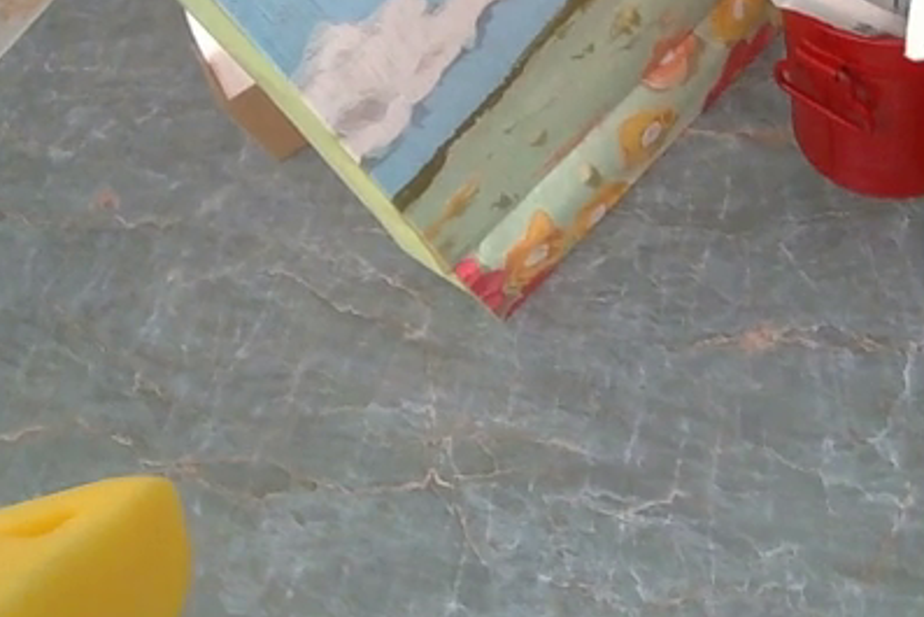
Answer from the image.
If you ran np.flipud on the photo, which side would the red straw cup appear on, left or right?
right
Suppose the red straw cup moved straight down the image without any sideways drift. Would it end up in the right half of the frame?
yes
